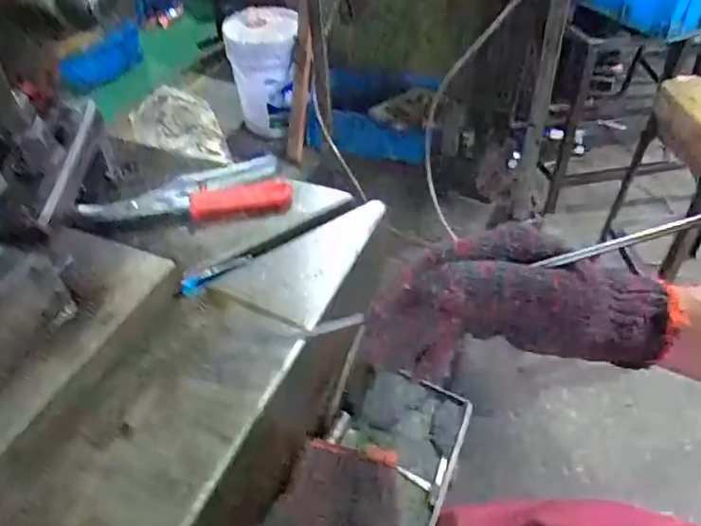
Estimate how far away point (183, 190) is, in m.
0.516
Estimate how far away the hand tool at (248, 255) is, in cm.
49.9
